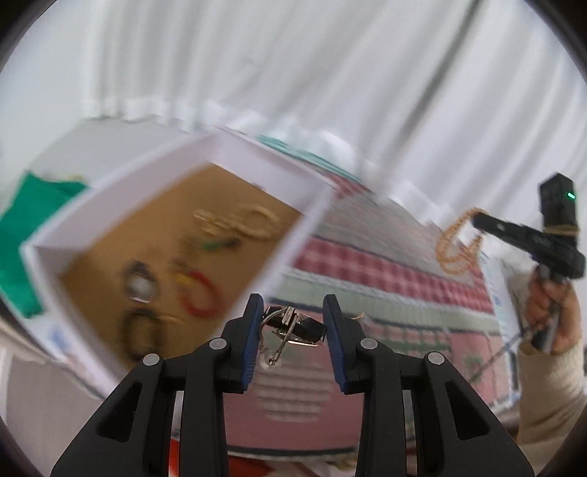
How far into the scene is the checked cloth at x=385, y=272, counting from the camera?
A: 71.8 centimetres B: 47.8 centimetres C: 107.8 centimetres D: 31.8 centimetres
B

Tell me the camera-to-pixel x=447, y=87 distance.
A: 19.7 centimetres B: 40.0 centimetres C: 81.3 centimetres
B

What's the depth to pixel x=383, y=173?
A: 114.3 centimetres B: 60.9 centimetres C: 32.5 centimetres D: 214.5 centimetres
B

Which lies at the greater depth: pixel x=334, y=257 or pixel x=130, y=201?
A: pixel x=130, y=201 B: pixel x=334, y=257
B

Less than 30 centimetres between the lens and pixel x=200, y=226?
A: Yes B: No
B

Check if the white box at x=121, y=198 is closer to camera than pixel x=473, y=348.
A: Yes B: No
A

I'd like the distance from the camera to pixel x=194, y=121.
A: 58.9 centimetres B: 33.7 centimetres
A

